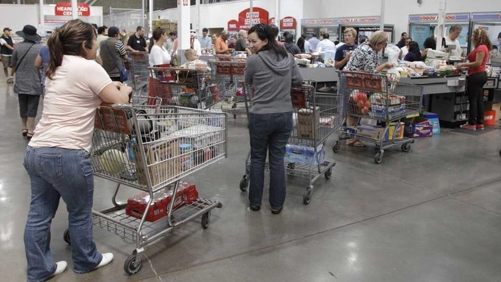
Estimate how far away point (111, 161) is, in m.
3.19
